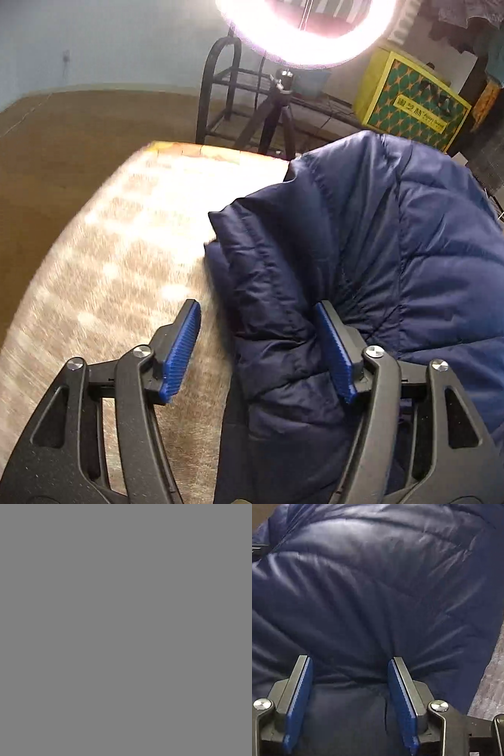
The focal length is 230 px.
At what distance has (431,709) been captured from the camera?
81mm

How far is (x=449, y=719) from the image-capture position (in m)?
0.076

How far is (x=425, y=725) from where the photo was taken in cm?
7.7

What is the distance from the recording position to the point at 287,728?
7.1cm

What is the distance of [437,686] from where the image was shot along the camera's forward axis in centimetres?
11.5

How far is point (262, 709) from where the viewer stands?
72 mm

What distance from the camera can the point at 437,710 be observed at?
0.080 meters

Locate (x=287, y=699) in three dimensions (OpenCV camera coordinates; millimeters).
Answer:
(-35, 29, 84)

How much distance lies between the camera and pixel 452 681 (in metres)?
0.118

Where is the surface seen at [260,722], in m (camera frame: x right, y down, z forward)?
(-0.039, 0.033, 0.067)

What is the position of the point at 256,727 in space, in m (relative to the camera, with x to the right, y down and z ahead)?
(-0.038, 0.034, 0.063)

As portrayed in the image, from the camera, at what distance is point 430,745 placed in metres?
0.072
